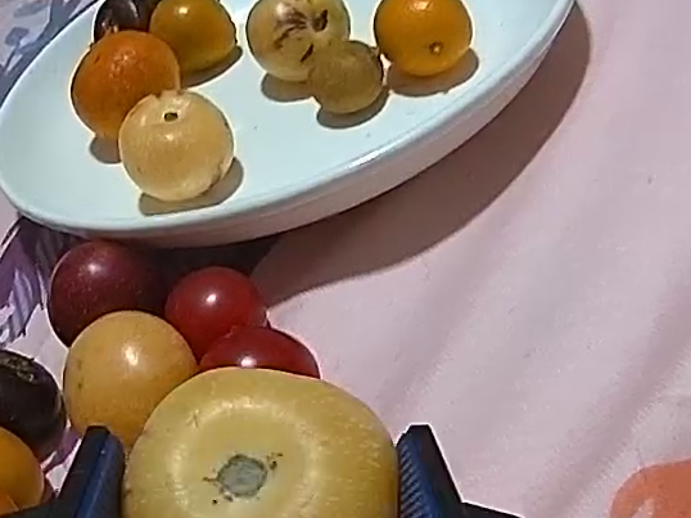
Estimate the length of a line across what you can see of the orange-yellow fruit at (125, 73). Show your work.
Real span: about 4.6 cm
Edges: (76, 111), (166, 42)
Span in the image = sqrt((166 - 76)^2 + (111 - 42)^2) = 113 px
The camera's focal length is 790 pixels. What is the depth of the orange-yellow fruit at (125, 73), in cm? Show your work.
Distance from the camera = focal length * real span / span in the image = 790 * 4.6 / 113 = 32.2 cm
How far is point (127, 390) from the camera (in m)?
0.201
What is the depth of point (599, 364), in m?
0.180
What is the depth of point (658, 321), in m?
0.179
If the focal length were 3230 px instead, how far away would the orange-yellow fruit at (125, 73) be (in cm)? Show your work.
Distance from the camera = focal length * real span / span in the image = 3230 * 4.6 / 113 = 131.5 cm
